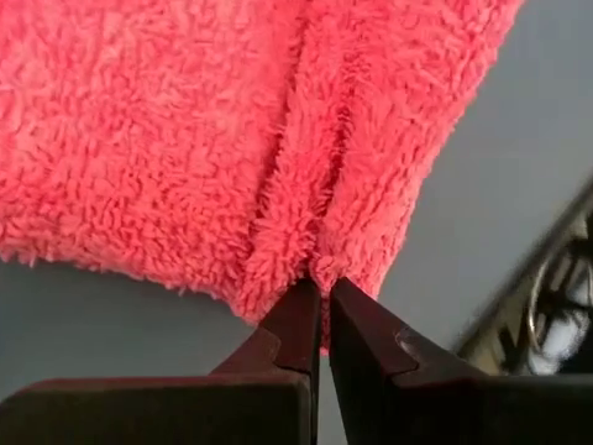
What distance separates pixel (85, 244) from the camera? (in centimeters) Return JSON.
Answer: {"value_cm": 9.5}
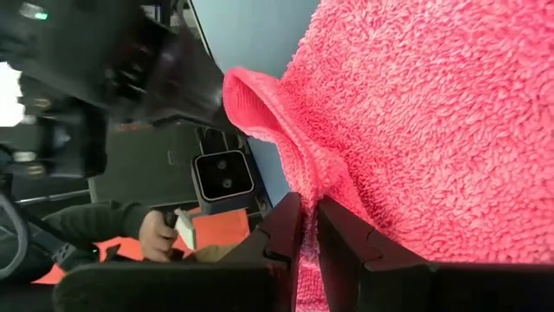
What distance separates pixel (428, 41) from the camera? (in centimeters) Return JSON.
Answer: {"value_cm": 10.4}
